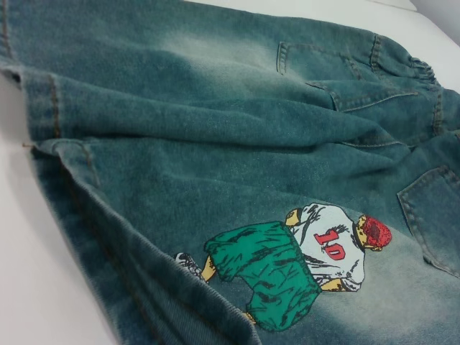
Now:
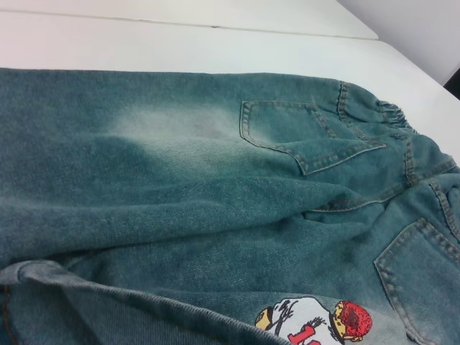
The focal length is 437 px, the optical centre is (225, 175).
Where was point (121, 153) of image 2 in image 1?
[169, 67]
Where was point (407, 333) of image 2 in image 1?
[424, 257]
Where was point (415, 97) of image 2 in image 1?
[447, 65]
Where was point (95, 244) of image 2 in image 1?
[148, 131]
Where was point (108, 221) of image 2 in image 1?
[162, 113]
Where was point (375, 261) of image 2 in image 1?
[398, 194]
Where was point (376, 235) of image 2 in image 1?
[400, 172]
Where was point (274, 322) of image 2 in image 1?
[302, 221]
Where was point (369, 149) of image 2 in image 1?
[402, 95]
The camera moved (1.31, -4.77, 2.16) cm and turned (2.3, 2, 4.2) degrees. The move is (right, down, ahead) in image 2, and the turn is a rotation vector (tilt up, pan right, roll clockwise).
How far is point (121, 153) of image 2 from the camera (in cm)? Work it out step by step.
Same point in image 1: (169, 67)
Lens distortion: small
Corrected for the turn = (169, 67) rotated by (-2.3, -2, -4.2) degrees = (147, 90)
Parallax in y = 90 - 153 = -63 px
Pixels from centre = 90 - 175 = -85 px
Depth = (focal length * move down - pixels from centre * move ahead) / parallax = (437 * (-4.77) - (-85) * 2.16) / (-63) = (-2084.49 - (-183.6)) / (-63) = -1900.89 / (-63) = 30.2 cm
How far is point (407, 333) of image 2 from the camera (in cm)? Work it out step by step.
Same point in image 1: (424, 257)
Lens distortion: small
Corrected for the turn = (424, 257) rotated by (-2.3, -2, -4.2) degrees = (413, 260)
Parallax in y = 260 - 333 = -73 px
Pixels from centre = 260 - 175 = 85 px
Depth = (focal length * move down - pixels from centre * move ahead) / parallax = (437 * (-4.77) - 85 * 2.16) / (-73) = (-2084.49 - 183.6) / (-73) = -2268.09 / (-73) = 31.1 cm
